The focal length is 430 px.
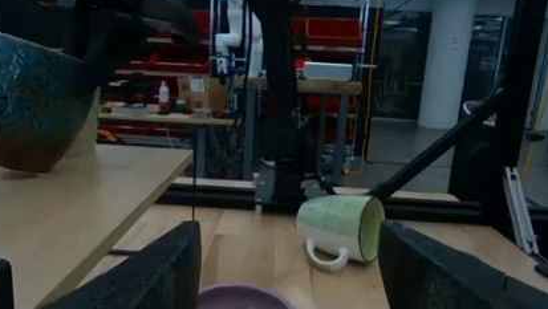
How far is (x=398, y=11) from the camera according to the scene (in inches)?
192.25

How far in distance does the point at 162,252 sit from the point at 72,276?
175 millimetres

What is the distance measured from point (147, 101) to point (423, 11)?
3.273m

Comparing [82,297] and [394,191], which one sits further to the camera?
[394,191]

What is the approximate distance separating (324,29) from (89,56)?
3845mm

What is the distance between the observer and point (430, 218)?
0.782 m

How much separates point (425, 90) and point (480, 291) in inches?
206.88

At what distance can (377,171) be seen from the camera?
3.655 meters

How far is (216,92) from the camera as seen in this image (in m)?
3.161

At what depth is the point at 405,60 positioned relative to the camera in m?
4.955

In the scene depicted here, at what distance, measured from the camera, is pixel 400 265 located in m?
0.094

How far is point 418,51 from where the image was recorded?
493.3cm

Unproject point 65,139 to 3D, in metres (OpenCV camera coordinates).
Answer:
(-0.198, -0.014, 0.401)

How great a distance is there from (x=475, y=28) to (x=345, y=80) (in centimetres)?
277.3

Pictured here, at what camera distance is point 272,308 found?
295 mm

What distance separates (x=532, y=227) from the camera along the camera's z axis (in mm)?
711

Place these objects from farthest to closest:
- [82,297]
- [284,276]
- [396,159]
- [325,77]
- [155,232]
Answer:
1. [396,159]
2. [325,77]
3. [155,232]
4. [284,276]
5. [82,297]

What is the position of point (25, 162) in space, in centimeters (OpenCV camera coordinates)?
(-23.2, 0.7, 39.2)

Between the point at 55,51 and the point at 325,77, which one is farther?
the point at 325,77

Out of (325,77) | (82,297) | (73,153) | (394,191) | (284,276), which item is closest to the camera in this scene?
(82,297)

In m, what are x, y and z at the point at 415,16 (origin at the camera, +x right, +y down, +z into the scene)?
(1.574, -1.530, 4.874)

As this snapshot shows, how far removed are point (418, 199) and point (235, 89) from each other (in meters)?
2.456
